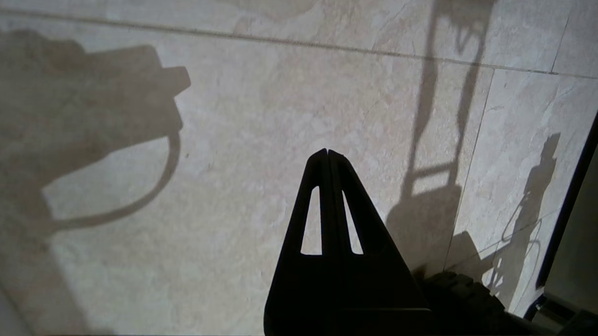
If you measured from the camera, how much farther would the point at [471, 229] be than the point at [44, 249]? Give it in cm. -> 35.2 centimeters
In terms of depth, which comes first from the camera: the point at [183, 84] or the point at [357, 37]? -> the point at [183, 84]
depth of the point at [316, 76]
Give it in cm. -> 24.0 centimeters
